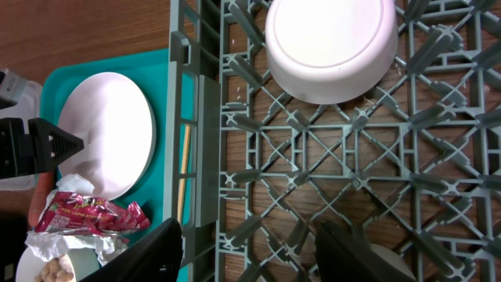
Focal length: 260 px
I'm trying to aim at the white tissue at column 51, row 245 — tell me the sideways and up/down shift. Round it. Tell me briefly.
Move 24cm left and 18cm down.
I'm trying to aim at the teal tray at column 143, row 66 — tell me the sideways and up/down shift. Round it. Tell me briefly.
Move 16cm left and 1cm up.
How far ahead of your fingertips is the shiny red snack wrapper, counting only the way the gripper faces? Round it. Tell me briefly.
19cm in the pointing direction.
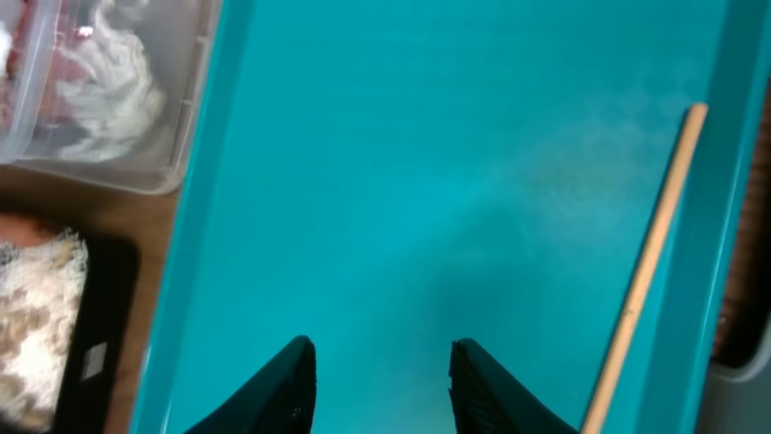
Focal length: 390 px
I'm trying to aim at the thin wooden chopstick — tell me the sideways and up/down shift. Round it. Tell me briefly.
Move 14cm right and 4cm up.
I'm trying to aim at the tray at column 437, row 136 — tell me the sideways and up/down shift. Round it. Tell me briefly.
Move 3cm right and 2cm up.
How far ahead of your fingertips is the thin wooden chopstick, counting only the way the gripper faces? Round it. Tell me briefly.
11cm in the pointing direction.
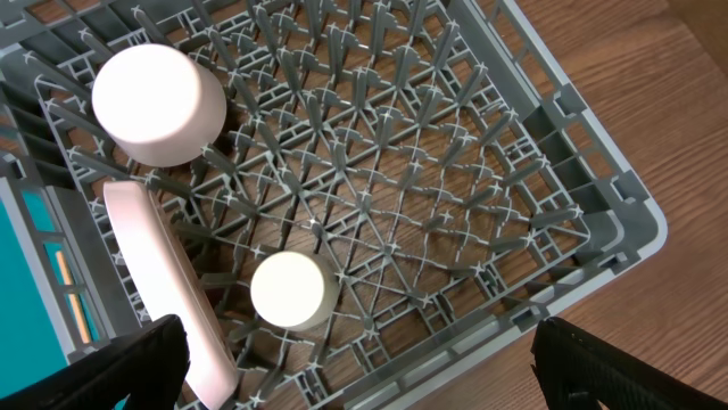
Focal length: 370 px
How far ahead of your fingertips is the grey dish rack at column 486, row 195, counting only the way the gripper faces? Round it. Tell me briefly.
27cm in the pointing direction.
